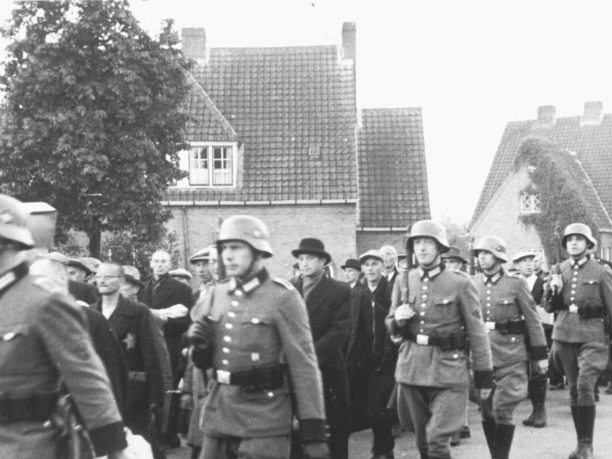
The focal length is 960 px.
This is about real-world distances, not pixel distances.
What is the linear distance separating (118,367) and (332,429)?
9.26 feet

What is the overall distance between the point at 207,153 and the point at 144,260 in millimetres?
13369

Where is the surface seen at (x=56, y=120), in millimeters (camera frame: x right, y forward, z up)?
(-3695, 14228, 1613)

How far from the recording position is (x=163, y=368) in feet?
27.5

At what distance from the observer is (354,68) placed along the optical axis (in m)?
30.0

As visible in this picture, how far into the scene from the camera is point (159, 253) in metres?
12.2

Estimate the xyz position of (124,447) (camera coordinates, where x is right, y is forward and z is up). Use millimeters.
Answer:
(-856, 4528, -1030)

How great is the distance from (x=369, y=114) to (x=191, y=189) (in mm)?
6237

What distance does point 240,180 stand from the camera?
2631 cm

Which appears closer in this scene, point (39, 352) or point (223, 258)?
point (39, 352)

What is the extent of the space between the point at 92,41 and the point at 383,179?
14.6m

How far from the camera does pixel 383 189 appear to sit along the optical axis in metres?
28.6

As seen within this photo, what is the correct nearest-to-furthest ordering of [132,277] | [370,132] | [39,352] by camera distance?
1. [39,352]
2. [132,277]
3. [370,132]

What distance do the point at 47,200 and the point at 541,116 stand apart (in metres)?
34.6

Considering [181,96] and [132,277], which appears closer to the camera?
[132,277]

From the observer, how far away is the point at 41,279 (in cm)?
469

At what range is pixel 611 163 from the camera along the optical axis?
36.9m

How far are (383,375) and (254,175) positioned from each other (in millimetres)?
16361

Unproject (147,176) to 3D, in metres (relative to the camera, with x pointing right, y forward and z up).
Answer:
(-2.79, 16.88, 0.94)

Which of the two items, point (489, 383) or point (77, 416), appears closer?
point (77, 416)

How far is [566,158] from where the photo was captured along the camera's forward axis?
124 feet

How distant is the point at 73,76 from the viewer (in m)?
14.2

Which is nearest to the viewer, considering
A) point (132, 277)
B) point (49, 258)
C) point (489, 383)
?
point (49, 258)
